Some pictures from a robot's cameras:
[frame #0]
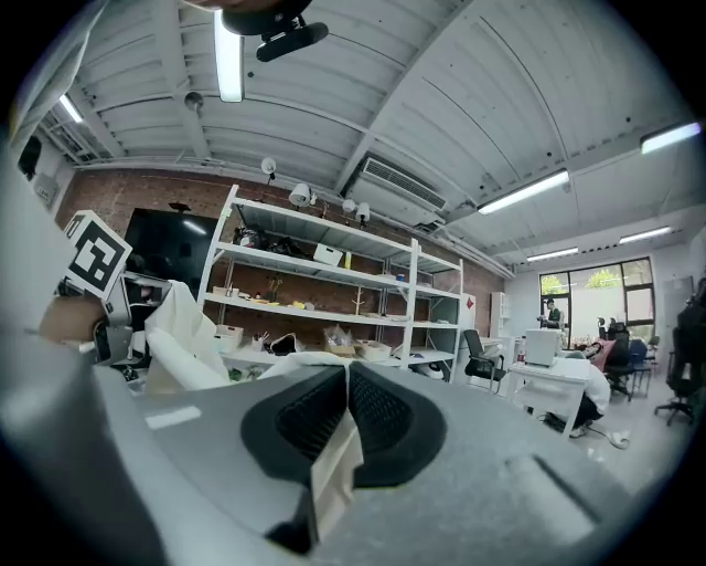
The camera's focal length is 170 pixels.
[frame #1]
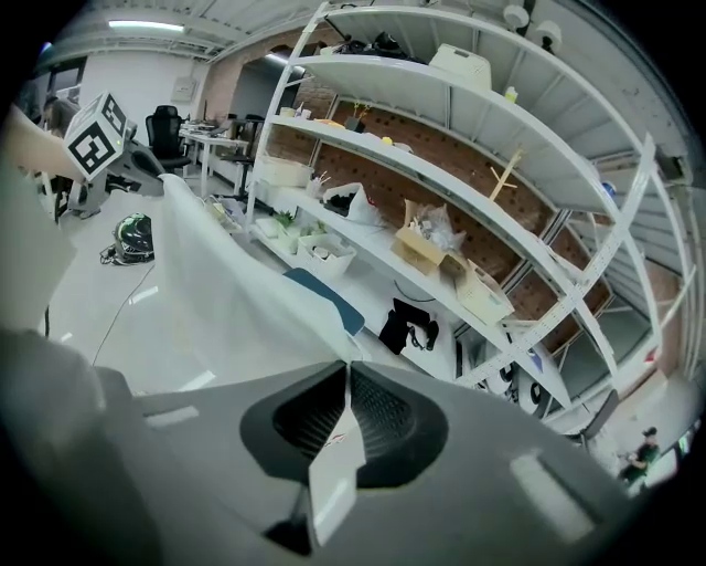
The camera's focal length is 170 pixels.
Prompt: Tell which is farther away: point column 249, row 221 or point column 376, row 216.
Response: Point column 249, row 221

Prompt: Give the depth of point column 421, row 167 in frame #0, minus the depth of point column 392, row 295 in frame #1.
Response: 0.45m

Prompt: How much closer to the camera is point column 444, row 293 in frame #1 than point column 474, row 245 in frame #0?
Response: 2.63m

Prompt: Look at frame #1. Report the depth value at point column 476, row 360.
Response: 0.97m

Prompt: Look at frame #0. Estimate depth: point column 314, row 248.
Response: 2.02m

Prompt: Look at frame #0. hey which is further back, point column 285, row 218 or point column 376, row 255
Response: Point column 376, row 255

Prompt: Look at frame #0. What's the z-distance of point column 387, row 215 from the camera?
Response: 2.35m

